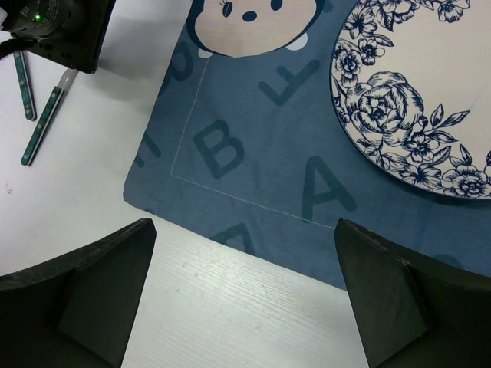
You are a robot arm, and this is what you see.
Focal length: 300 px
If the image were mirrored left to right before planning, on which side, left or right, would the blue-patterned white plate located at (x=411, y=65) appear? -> left
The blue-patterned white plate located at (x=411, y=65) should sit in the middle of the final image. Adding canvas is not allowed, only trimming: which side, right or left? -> left
